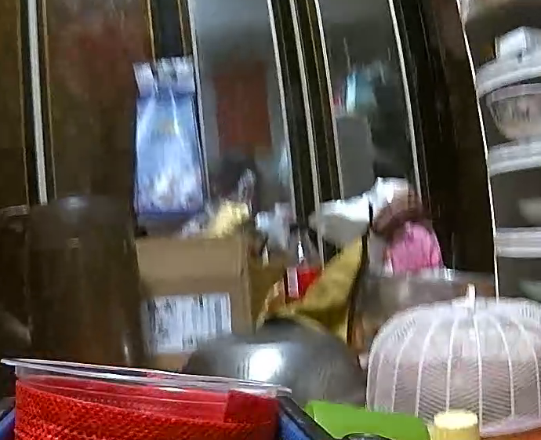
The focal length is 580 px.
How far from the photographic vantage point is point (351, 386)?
2.048ft

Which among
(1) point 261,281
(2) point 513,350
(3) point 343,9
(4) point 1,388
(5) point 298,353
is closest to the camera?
(2) point 513,350

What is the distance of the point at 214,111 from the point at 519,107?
823mm

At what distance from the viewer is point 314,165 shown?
1383 millimetres

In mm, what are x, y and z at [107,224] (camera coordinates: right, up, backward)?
(-197, -5, -693)

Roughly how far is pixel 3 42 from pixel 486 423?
4.307ft

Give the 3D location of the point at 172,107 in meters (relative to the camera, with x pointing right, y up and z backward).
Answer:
(-0.216, 0.258, -1.302)

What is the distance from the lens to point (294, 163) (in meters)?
1.377

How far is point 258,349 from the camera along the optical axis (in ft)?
2.075

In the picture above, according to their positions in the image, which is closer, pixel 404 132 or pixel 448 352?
pixel 448 352

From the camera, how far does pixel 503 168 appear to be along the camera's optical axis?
687 mm

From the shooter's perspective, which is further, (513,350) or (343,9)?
(343,9)

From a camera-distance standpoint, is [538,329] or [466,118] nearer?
[538,329]

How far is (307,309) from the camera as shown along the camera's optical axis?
2.644 feet

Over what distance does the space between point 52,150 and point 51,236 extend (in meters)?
0.687

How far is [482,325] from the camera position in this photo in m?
0.501

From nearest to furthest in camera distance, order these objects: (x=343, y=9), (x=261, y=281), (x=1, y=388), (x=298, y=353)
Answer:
(x=298, y=353) < (x=261, y=281) < (x=1, y=388) < (x=343, y=9)

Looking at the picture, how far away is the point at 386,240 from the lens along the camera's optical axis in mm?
859

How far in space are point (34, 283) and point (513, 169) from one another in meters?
0.608

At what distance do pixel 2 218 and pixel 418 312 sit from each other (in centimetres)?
50.1

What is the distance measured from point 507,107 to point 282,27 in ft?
2.801

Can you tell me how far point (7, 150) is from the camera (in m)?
1.269

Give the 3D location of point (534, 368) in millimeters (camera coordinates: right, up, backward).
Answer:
(240, -123, -471)
